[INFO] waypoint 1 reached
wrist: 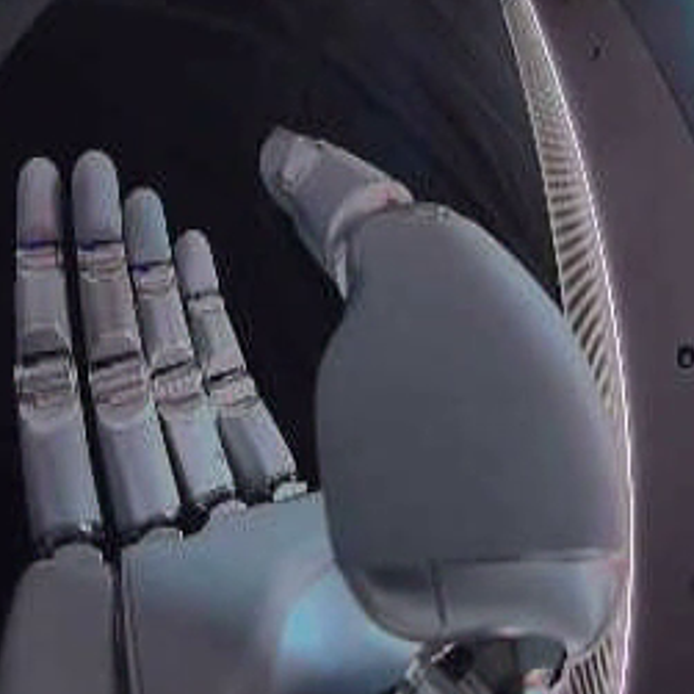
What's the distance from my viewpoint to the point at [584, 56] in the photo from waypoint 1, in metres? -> Around 1.95 m.
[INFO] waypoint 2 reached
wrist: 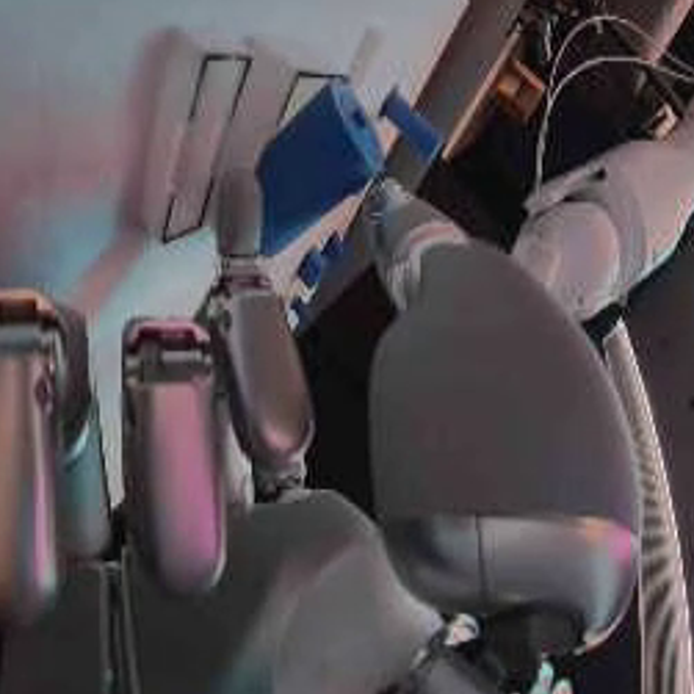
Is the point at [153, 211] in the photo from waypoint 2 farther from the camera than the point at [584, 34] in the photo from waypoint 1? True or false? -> False.
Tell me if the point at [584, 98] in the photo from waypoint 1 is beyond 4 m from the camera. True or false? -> False.
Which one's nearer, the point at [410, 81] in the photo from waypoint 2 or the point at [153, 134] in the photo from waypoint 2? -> The point at [153, 134] in the photo from waypoint 2.
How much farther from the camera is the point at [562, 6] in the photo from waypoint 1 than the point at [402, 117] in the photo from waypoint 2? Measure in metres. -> 1.89 m.
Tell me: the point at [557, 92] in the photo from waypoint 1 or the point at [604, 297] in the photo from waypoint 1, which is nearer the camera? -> The point at [604, 297] in the photo from waypoint 1.
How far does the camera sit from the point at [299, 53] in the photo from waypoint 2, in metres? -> Around 0.12 m.
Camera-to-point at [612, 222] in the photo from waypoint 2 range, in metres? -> Around 0.29 m.
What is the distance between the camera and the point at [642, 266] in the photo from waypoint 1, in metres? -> Around 1.56 m.
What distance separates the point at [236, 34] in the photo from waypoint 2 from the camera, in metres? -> Around 0.09 m.
